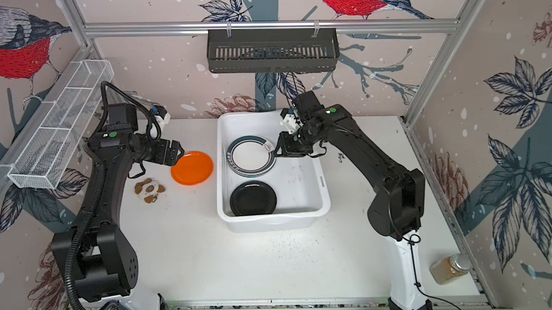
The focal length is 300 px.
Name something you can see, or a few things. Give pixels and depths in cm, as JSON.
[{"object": "white wire mesh shelf", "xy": [86, 80], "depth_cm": 92.6}]
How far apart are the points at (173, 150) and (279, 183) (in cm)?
42.4
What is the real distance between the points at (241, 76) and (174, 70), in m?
0.252
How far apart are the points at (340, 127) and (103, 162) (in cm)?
48.9
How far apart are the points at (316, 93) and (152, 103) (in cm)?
67.3
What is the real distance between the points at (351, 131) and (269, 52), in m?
0.537
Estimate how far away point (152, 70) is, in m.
1.090
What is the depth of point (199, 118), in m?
1.273
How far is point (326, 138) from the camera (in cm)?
69.3
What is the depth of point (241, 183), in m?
1.010
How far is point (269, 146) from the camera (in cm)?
110.5
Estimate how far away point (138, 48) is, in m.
1.020
